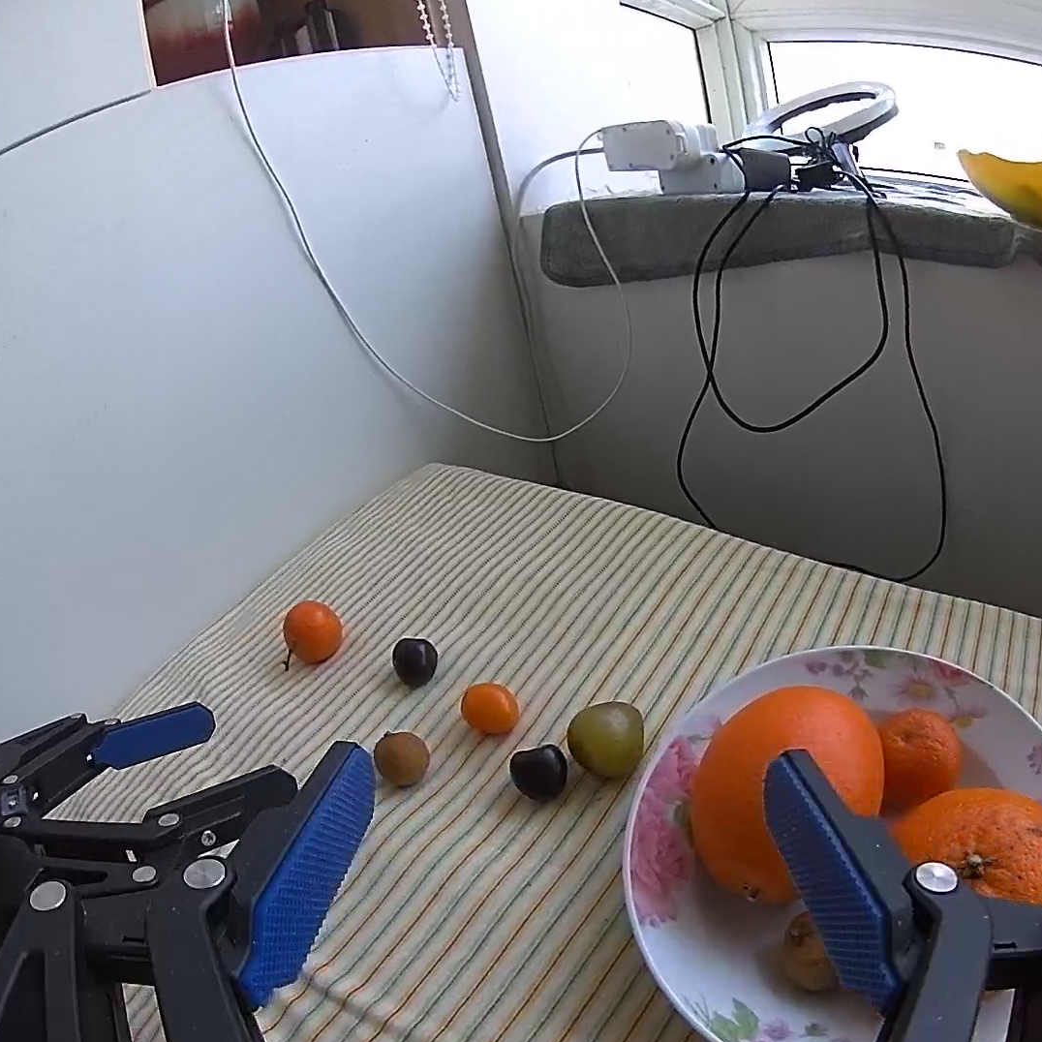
Query: Suppose the robot picks up the greenish fruit at column 606, row 738, then the rounder orange at column 815, row 720. Which way does its hand move between the picks, left or right?
(A) right
(B) left
Result: A
Query: Would the greenish fruit at column 606, row 738 have to move leftward in the image to sit directly above or below the rounder orange at column 815, row 720?
(A) yes
(B) no
Result: B
Query: Which border of the image, left or right, is nearer to the glossy floral plate at column 708, row 943?
(A) left
(B) right
Result: B
Query: Would a line sliding down from the top of the photo reach the greenish fruit at column 606, row 738 before the small brown fruit at column 805, row 961?
(A) no
(B) yes
Result: B
Query: If you ran np.fliplr on the photo, which side would the small brown fruit at column 805, row 961 appear on, right or left?
(A) right
(B) left
Result: B
